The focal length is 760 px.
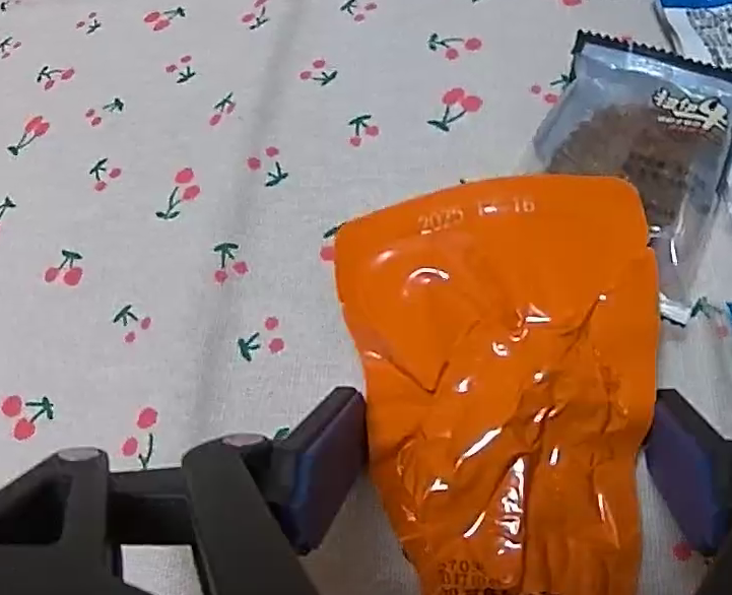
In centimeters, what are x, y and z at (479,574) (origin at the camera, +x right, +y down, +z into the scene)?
(1.9, 5.0, 12.8)

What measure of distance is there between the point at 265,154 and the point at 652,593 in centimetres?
15.4

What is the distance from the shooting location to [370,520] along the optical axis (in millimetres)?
157

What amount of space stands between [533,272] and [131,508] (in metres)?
0.089

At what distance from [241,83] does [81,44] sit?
80 mm

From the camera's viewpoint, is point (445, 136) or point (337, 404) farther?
point (445, 136)

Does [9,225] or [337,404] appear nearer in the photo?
[337,404]

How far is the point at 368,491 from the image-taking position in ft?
0.519

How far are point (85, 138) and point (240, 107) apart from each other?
0.055 m

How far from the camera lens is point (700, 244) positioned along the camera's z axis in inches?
6.88

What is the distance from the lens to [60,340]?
0.195 m

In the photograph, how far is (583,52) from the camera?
20.3 centimetres

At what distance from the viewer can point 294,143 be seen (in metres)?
0.217

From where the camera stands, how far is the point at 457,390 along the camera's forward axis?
0.141m

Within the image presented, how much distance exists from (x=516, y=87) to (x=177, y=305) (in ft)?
0.379

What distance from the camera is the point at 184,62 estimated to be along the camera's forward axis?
0.246 meters

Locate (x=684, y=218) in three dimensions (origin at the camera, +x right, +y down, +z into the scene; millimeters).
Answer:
(77, -19, 171)

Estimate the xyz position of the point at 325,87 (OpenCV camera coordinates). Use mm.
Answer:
(-14, -64, 227)

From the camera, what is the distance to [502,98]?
0.213 meters

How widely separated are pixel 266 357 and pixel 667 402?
95 mm

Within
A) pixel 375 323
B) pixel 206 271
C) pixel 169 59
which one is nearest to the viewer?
pixel 375 323

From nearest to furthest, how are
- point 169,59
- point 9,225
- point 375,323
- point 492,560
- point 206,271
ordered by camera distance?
point 492,560 → point 375,323 → point 206,271 → point 9,225 → point 169,59

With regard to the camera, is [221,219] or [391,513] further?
[221,219]
